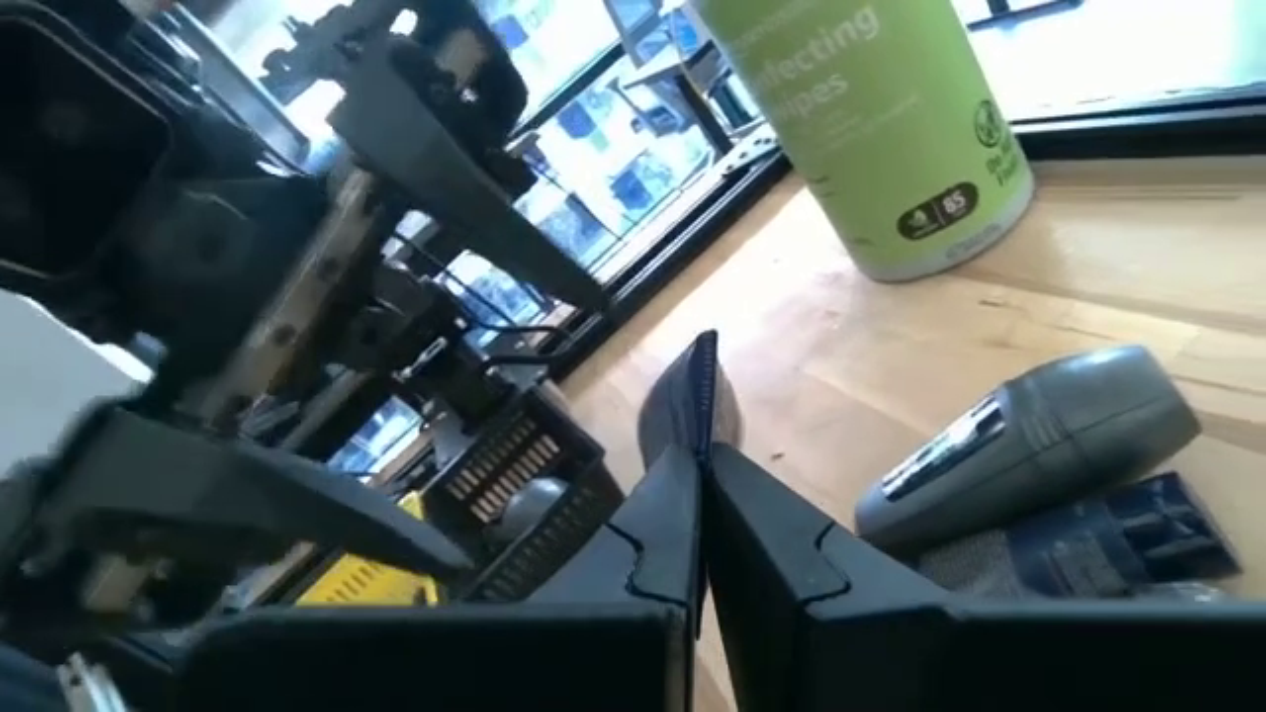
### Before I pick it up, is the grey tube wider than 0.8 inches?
yes

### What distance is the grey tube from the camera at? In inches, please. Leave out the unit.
7.6

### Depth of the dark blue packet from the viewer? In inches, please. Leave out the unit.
7.0

